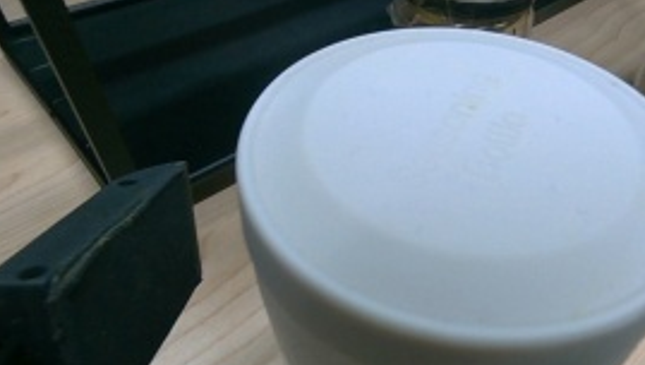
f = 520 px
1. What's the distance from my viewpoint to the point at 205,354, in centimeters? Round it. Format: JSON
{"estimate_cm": 20}
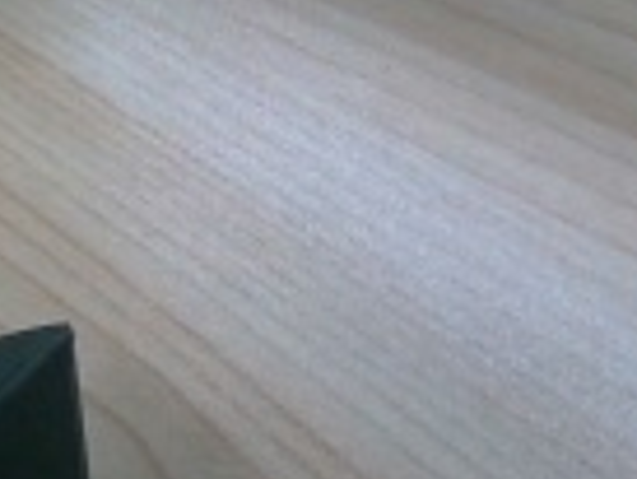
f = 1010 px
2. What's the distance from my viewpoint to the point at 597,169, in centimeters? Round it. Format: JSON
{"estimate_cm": 11}
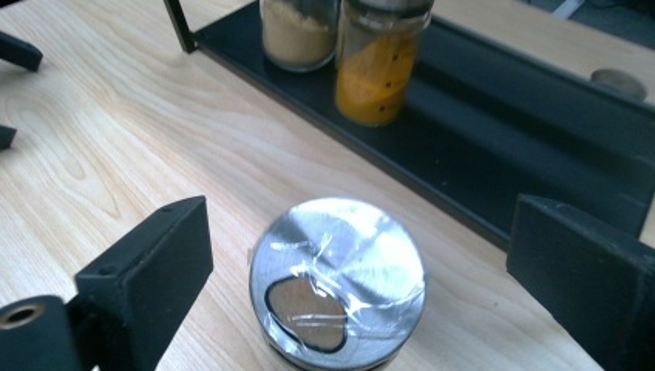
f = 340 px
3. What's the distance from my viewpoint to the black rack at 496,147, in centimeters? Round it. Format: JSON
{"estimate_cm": 25}
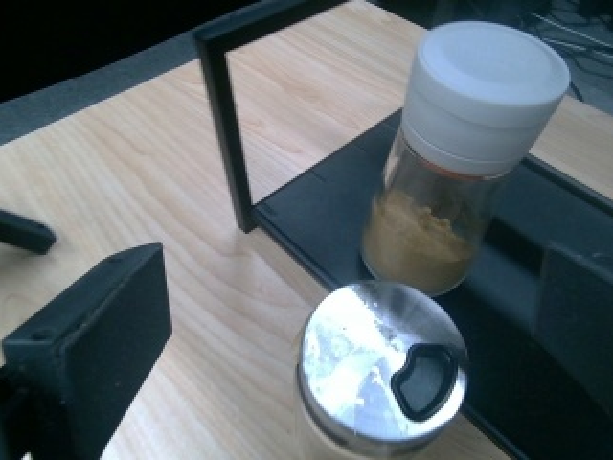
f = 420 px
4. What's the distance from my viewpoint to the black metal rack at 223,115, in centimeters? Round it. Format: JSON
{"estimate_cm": 21}
